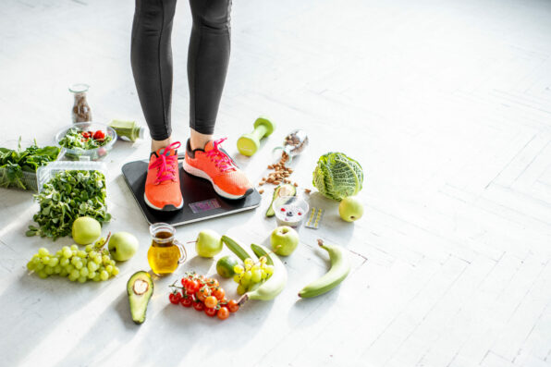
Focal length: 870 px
[request] I need the length of the arugula bunch @ (69, 202). I need it in metres.
[reply] Somewhere around 0.25 m.
[request] The banana bunch @ (267, 284) — how long is it? I need it in metres.
[reply] It measures roughly 0.18 m.
[request] Need to know how long the green grape bunch @ (75, 263) is before moving on. I need it in metres.
[reply] That's around 0.21 m.
[request] Before I pick it up, is the arugula bunch @ (69, 202) wider than 0.24 m? Reply YES or NO.
[reply] NO
[request] Can I get the width of the banana bunch @ (267, 284)? I need it in metres.
[reply] Looks like 0.12 m.
